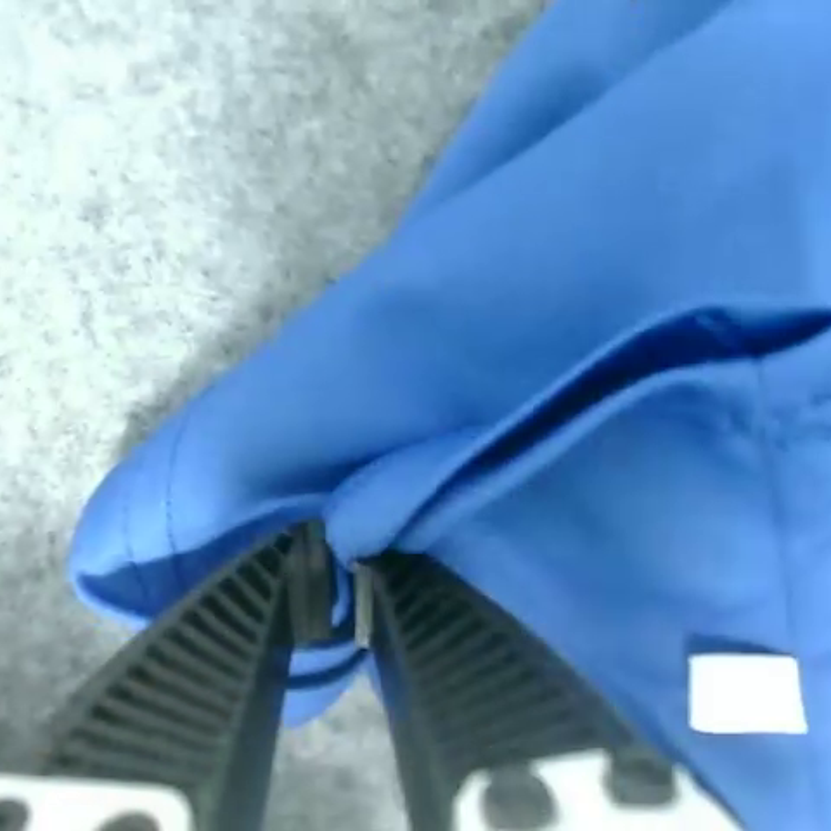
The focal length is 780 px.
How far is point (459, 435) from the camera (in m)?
0.129
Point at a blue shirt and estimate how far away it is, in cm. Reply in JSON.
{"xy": [606, 348], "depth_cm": 12.4}
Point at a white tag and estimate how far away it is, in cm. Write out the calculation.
Location: (745, 693)
Opposite edges: (688, 694), (800, 694)
Size in the image = 800 - 688 = 112 px
Actual size ≈ 2.0 cm
Depth = focal length · actual size / size in the image = 780 · 2.0 / 112 = 13.9 cm
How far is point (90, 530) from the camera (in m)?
0.134
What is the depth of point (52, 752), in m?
0.081
